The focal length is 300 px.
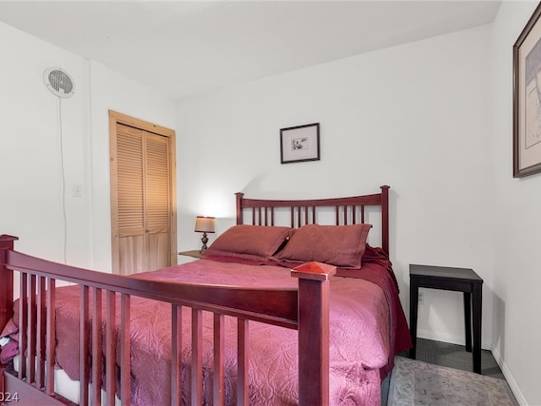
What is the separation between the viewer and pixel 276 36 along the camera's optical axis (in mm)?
2378

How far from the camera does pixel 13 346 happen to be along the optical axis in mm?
1420

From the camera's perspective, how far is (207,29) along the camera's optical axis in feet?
7.44

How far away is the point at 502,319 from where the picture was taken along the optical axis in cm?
200

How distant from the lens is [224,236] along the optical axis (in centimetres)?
270

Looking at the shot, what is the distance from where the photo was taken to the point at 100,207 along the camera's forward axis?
2.81 m

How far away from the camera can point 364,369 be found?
3.45 ft

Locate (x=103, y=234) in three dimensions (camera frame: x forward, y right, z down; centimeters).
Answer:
(283, -162, 30)

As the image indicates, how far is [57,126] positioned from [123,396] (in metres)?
2.41

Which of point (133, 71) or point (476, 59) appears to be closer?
point (476, 59)

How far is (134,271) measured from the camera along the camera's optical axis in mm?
3191

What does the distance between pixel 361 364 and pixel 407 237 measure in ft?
5.58

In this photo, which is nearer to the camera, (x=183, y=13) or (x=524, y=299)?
(x=524, y=299)

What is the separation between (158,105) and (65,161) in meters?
1.30

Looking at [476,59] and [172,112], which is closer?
[476,59]

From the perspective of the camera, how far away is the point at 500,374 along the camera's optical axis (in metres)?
1.94

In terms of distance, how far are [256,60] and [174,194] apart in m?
1.87

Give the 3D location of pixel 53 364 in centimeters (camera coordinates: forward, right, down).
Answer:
(123, -92, 68)

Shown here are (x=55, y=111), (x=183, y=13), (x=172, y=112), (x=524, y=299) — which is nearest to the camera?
(x=524, y=299)

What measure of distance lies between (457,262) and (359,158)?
1139 millimetres

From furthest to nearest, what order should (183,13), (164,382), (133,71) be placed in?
(133,71)
(183,13)
(164,382)

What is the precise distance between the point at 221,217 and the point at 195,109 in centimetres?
136

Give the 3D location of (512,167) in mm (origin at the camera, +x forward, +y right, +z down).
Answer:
(1849, 1480, -217)
